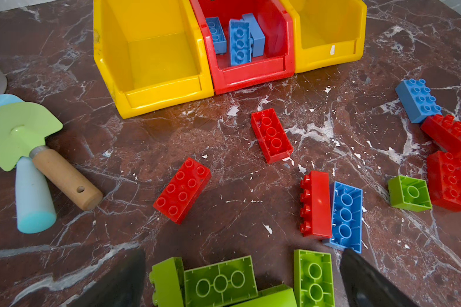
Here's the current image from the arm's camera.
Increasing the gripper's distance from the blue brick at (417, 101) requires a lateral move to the left.
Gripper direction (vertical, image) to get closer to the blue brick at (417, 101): up.
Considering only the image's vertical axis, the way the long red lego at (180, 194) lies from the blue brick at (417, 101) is down.
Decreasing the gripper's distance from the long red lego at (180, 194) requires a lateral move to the left.
